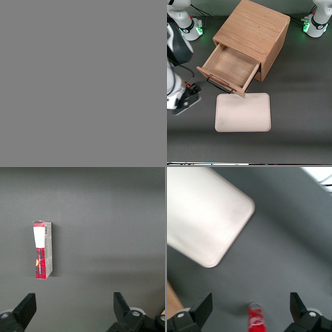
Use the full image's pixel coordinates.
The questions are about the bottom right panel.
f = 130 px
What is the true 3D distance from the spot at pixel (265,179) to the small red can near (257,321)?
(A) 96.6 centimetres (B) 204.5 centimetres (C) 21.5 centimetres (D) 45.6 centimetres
(D)
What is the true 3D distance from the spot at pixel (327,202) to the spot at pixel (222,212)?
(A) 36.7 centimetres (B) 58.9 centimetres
(A)
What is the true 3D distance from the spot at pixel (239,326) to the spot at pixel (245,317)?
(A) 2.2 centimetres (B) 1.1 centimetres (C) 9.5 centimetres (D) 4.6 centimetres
(D)
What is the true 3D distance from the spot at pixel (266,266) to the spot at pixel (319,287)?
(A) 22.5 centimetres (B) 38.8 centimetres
(A)
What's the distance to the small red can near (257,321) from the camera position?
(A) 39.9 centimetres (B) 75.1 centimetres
(A)
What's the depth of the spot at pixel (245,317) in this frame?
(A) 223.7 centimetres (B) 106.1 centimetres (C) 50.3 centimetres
(C)
